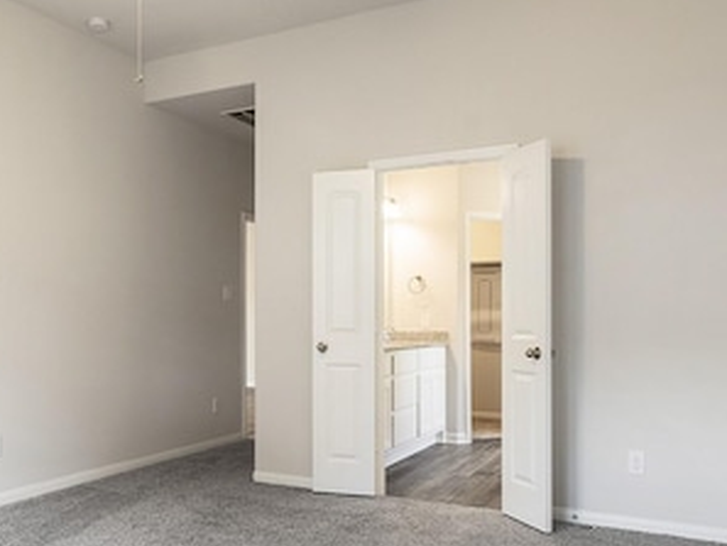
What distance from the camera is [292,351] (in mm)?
4717

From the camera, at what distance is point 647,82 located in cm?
398

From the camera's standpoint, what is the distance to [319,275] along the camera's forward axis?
4572 mm

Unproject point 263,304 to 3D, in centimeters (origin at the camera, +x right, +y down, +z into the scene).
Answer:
(-71, 23, 481)

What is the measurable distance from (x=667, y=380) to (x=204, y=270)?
12.0ft

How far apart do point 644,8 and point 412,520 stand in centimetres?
300

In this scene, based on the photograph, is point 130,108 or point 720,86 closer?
point 720,86

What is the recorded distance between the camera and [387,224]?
713 cm

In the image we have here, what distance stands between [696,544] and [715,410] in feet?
2.19

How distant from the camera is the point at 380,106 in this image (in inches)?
180

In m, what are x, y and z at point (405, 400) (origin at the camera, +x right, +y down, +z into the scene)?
(0.30, 1.01, 5.55)

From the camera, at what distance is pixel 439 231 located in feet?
22.3

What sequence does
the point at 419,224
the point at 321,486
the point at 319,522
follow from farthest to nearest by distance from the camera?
the point at 419,224, the point at 321,486, the point at 319,522

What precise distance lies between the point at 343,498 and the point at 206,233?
2715 mm

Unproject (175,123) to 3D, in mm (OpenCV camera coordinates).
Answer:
(-1559, -1211, 5640)

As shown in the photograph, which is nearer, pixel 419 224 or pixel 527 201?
pixel 527 201

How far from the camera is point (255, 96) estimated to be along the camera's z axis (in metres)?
4.99

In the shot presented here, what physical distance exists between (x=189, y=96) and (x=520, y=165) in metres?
2.50

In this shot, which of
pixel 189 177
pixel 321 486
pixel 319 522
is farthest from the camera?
pixel 189 177

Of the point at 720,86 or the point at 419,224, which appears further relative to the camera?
the point at 419,224

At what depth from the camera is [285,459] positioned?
467 cm

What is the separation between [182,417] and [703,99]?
416cm

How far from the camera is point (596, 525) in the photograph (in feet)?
12.7
